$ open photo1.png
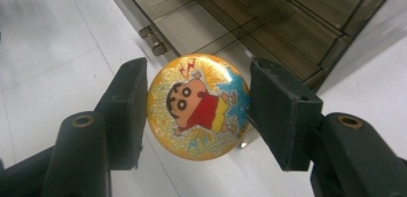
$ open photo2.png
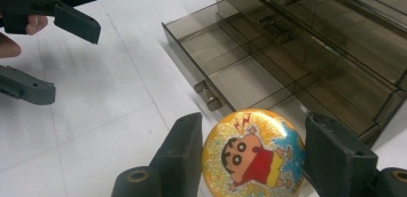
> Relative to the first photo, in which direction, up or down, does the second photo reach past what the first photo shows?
up
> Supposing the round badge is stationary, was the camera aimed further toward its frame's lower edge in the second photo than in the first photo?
no
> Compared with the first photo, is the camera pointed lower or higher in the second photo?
higher
